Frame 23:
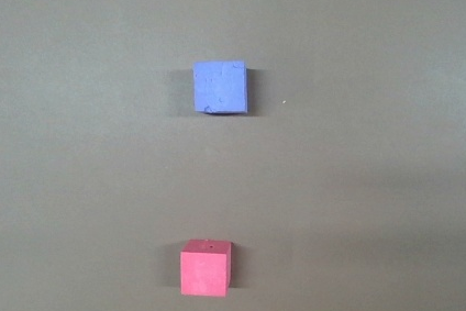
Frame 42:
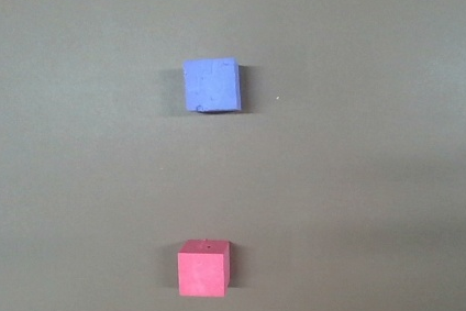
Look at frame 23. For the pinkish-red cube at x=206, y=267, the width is 2.6 inches.
